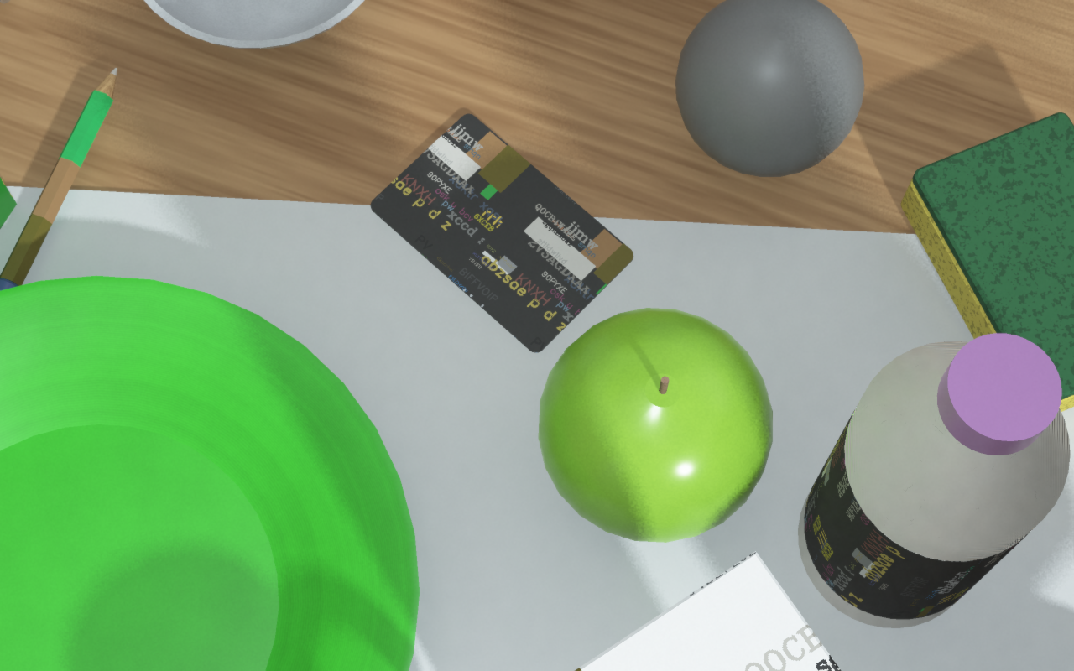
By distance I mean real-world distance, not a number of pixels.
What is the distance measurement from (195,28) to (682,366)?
236 mm

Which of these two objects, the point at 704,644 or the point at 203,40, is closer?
the point at 704,644

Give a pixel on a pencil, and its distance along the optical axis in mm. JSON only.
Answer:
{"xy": [58, 184], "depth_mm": 667}

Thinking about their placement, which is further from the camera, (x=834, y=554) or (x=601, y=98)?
(x=601, y=98)

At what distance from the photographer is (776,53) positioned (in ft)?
2.050

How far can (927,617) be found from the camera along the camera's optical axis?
612mm

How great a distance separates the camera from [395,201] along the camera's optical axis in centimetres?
67.4

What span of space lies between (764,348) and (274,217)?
0.610 ft

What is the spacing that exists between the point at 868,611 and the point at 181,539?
0.768ft

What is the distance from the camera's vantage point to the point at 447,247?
0.668m

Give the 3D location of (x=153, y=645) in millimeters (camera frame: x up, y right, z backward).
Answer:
(-104, -129, -613)

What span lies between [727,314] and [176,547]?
21.2cm

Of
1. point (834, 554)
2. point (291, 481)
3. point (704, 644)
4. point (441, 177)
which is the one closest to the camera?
point (704, 644)

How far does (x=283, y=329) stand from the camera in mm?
657

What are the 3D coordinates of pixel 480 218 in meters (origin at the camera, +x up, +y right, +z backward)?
(0.043, -0.021, -0.672)

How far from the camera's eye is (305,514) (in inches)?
24.56

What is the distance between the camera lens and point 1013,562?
0.629 m

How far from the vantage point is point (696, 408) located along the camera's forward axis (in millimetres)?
574

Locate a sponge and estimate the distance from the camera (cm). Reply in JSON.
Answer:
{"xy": [1006, 236], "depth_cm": 64.2}
